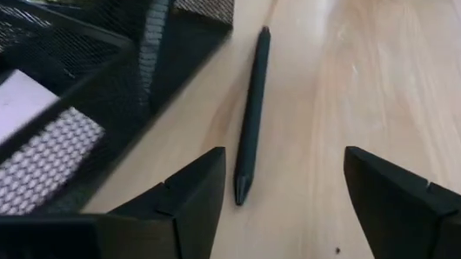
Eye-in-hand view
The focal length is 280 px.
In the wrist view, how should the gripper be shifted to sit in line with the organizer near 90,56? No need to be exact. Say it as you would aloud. left eight centimetres, up three centimetres
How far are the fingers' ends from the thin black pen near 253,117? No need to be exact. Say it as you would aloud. six centimetres
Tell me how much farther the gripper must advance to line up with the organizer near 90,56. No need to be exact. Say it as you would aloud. three centimetres
